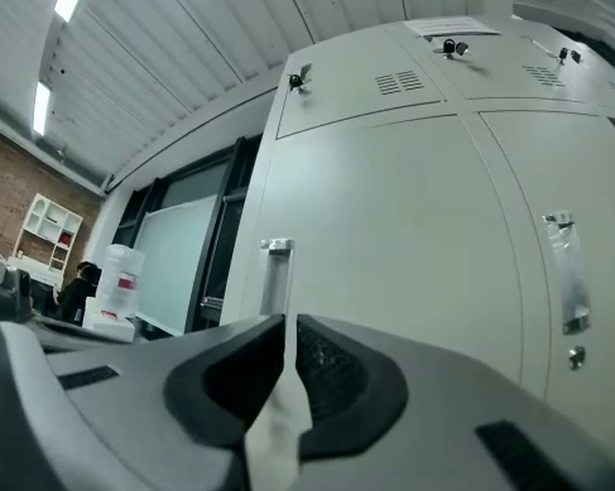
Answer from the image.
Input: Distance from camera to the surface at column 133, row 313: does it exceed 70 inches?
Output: no
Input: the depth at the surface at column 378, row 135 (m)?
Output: The depth is 0.204 metres.
